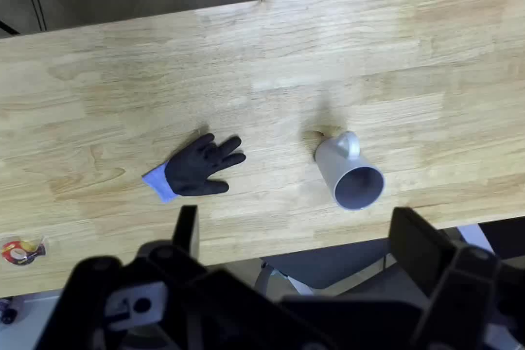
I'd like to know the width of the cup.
73 millimetres
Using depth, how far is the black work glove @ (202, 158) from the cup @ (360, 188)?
281 millimetres
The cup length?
128 millimetres
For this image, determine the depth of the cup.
617 millimetres
